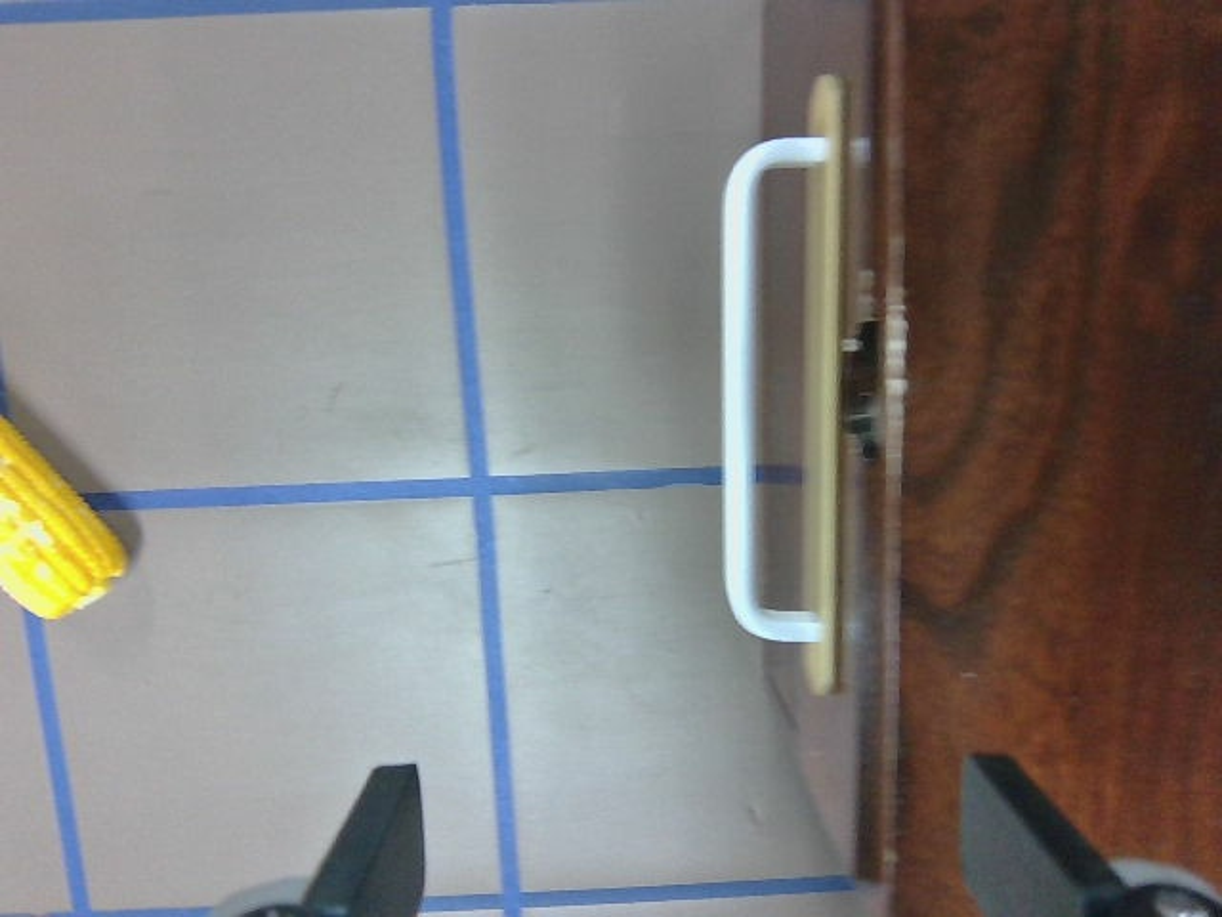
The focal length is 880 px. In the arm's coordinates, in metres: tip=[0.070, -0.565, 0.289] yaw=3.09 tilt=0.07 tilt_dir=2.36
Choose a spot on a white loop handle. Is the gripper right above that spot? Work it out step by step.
White loop handle: pixel (795, 151)
Going straight down, the gripper lands at: (609, 486)
Offset right in the picture ~ 0.066 m
Offset up in the picture ~ 0.145 m
Picture right, in the arm's axes = (cos(yaw), sin(yaw)) = (cos(3.09), sin(3.09)) = (-0.999, 0.052)
Picture up, in the arm's axes = (-sin(yaw), cos(yaw)) = (-0.052, -0.999)
Move = offset right * picture right + offset up * picture up = 0.066 * (-0.999, 0.052) + 0.145 * (-0.052, -0.999) = (-0.073, -0.141) m
Goal = tip + move = (0.070, -0.565) + (-0.073, -0.141) = (-0.003, -0.706) m
Distance to move = sqrt((-0.073)**2 + (-0.141)**2) = 0.159 m
Lined up (within 0.02 m)? 0.159 >= 0.02, so no
